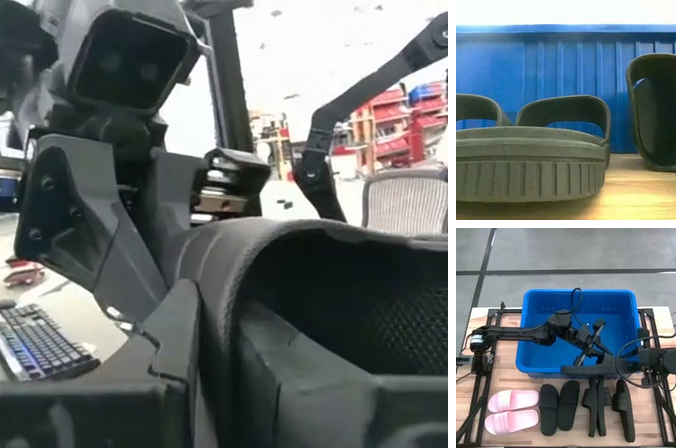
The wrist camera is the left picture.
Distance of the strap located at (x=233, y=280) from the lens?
8.6 cm
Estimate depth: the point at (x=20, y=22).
21.9 cm
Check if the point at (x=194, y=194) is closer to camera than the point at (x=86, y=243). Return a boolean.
false
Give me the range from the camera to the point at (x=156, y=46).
17.6 cm
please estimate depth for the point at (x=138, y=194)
19.7 cm
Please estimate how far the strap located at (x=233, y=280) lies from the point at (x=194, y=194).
12.8 cm
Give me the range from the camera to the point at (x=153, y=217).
18.0 cm
